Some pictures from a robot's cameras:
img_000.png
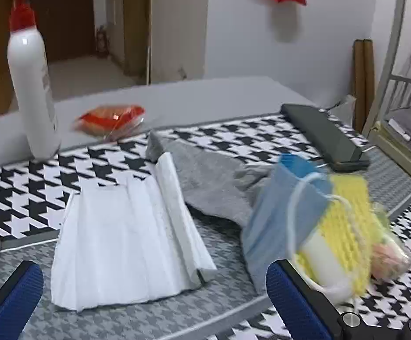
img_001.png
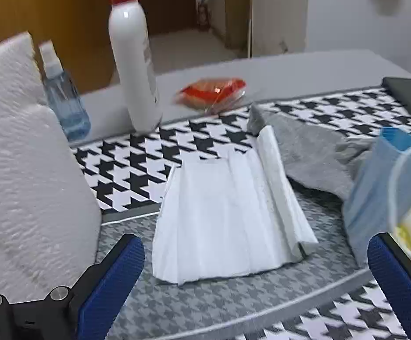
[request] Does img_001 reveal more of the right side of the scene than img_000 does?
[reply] no
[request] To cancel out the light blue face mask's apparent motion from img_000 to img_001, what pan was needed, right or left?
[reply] right
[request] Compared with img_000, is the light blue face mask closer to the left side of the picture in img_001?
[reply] no
